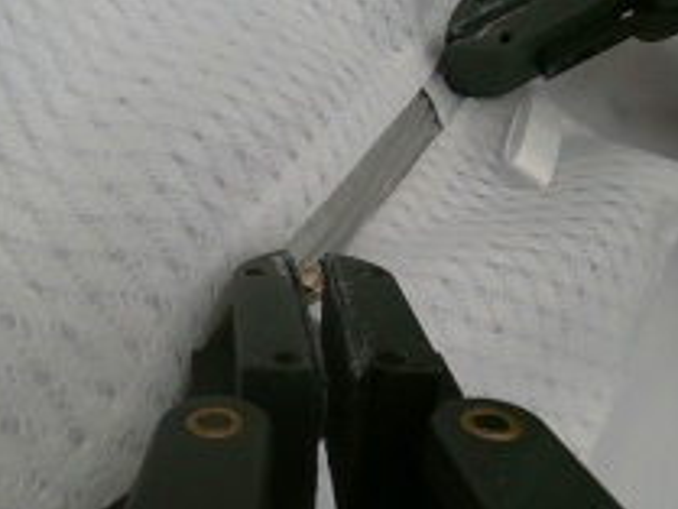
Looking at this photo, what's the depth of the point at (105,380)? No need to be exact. It's roughly 0.11 m from the lens.
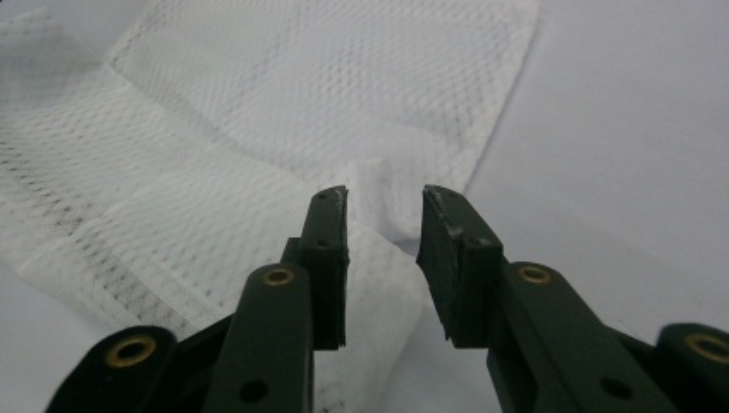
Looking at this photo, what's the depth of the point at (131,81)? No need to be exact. It's roughly 0.27 m from the lens.
